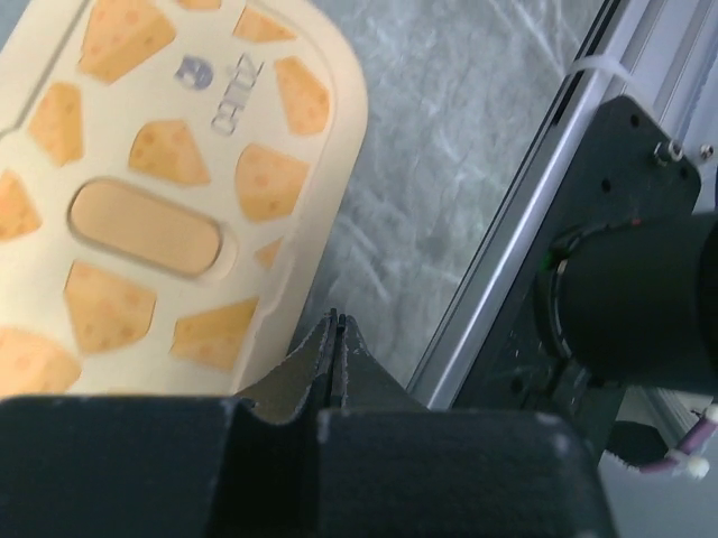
Operator: Depth of the point at [156, 305] from the viewer in centimetres? Just the number.
Robot: 12.6
Operator: Depth of the point at [196, 67] from the viewer in centimetres? Just the number.
Robot: 13.6
Operator: Depth of the point at [351, 45] from the viewer in centimetres? Just the number.
Robot: 16.7
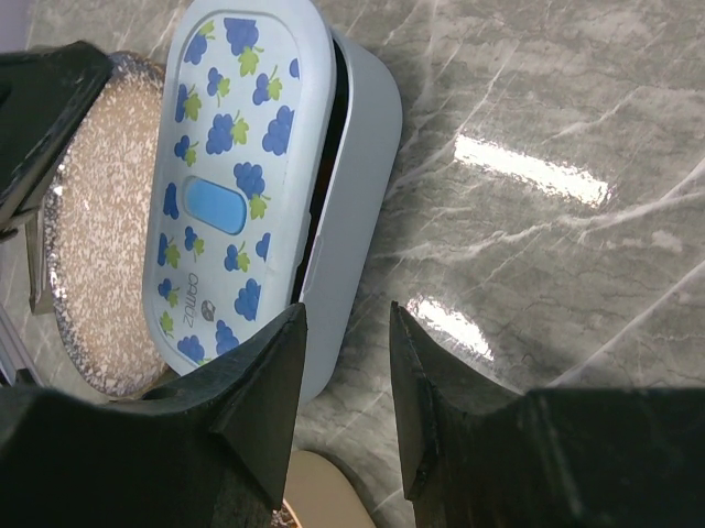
Operator: Depth of the point at [206, 276] from the viewer in centimetres? Just the number.
Robot: 20.6
Operator: Depth of the point at [411, 362] from the viewer in centimetres? Just the number.
Robot: 9.3
Operator: Depth of the point at [93, 286] from the viewer in centimetres? Just the number.
Robot: 39.5
